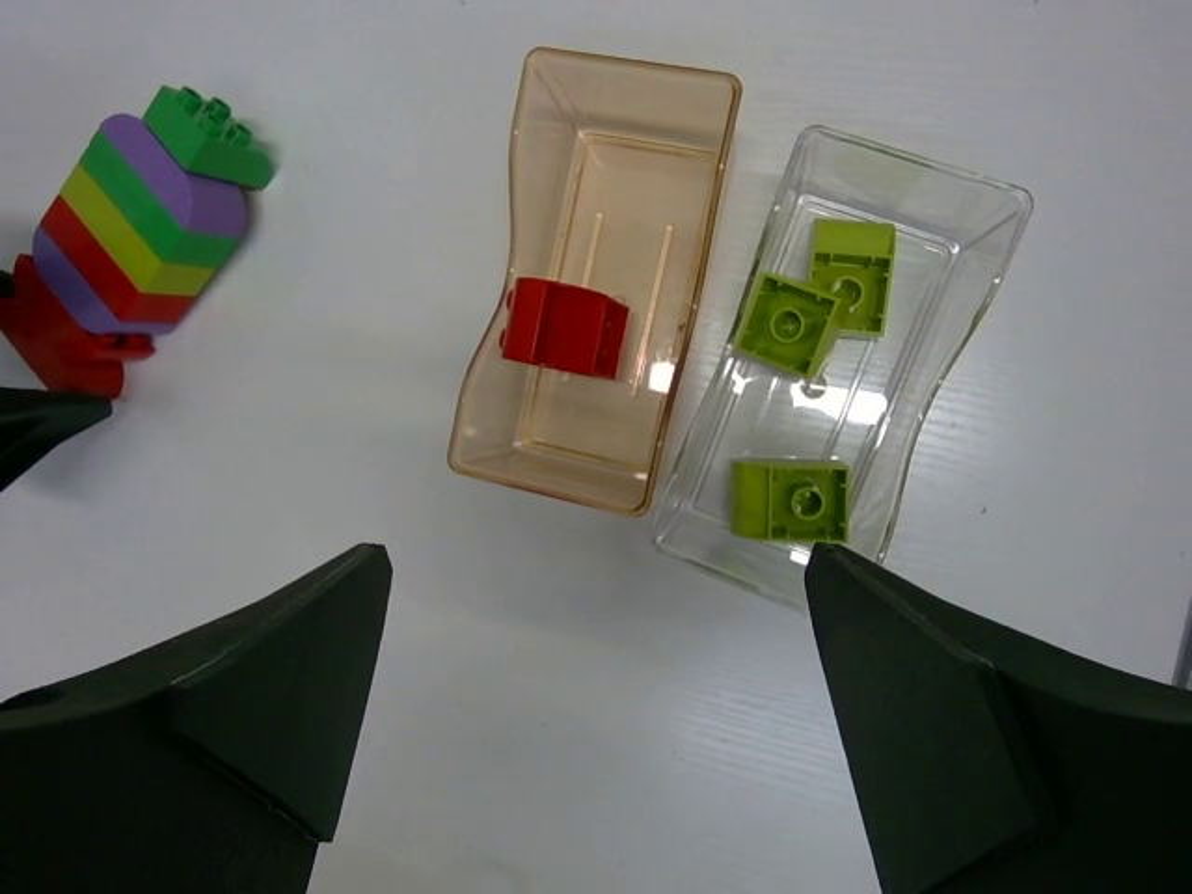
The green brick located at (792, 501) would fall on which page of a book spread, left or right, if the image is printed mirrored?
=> Left.
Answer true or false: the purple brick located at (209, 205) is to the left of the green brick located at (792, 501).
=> True.
